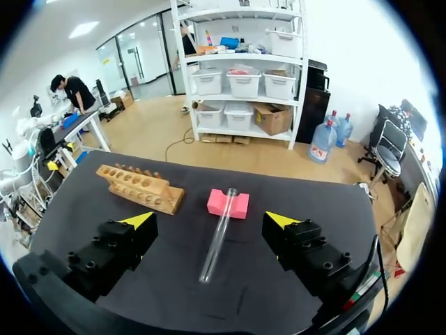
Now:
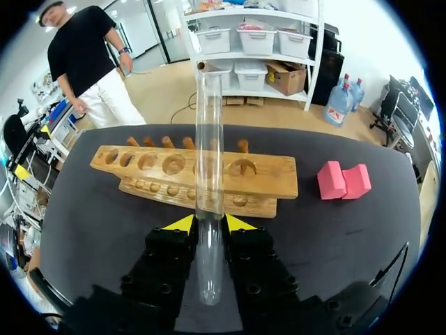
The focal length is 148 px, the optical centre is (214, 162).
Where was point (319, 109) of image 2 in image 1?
[304, 147]
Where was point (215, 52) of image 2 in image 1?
[208, 94]
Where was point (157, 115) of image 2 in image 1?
[155, 144]
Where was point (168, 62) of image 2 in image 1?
[174, 93]
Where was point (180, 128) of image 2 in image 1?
[147, 161]
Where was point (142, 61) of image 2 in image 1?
[152, 87]
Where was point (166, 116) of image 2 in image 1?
[162, 147]
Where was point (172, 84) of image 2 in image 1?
[173, 116]
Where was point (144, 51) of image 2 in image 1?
[155, 78]
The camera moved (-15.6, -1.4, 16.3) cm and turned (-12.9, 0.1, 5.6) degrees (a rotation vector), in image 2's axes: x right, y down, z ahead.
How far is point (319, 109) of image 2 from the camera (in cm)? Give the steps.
Same point in image 1: (304, 147)
Lens distortion: too large to triangulate
Depth by eye ≈ 129.5 cm
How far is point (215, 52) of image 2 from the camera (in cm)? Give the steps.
Same point in image 1: (208, 94)
Lens distortion: too large to triangulate
Depth by eye ≈ 101.6 cm
